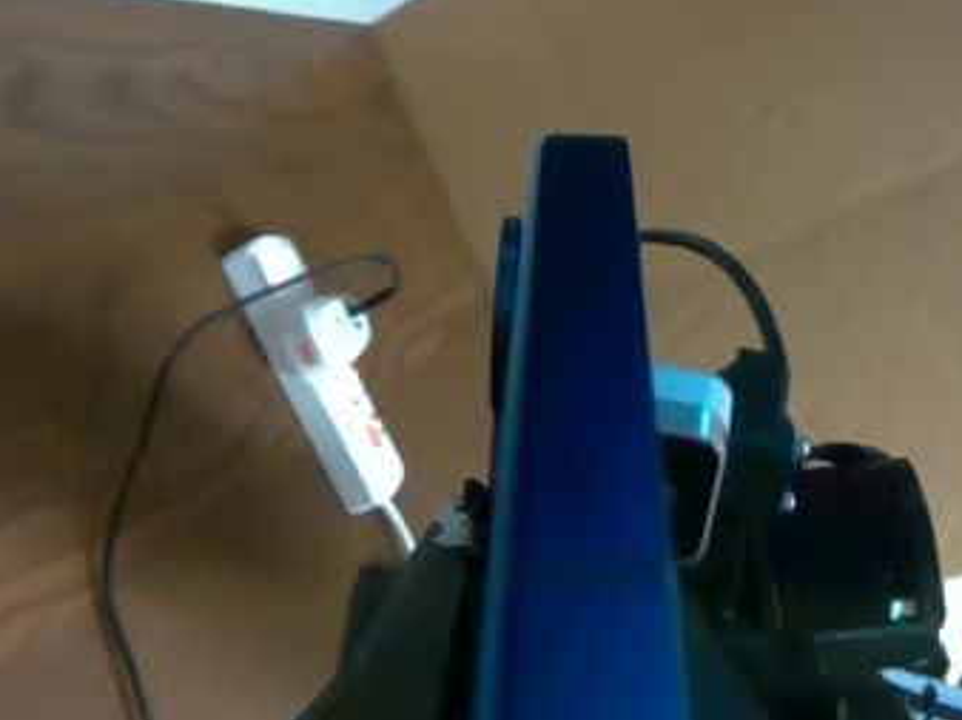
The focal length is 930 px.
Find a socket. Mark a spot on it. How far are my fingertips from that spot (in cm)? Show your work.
Where the fingertips would meet: pixel (538, 559), depth: about 9.5 cm
Socket: pixel (328, 396), depth: about 64.9 cm
Ahead = object depth - fingertip depth = 64.9 - 9.5 = 55.4 cm
Right of the fingertips: about -15.3 cm
Down from the fingertips: about 8.2 cm
Total distance = sqrt(ahead^2 + right^2 + down^2) = sqrt(55.4^2 + (-15.3)^2 + 8.2^2) = 58.1 cm
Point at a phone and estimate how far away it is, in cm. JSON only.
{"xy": [584, 428], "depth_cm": 7.3}
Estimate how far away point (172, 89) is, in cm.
68.5
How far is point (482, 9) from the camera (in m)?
1.009
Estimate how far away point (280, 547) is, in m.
0.579
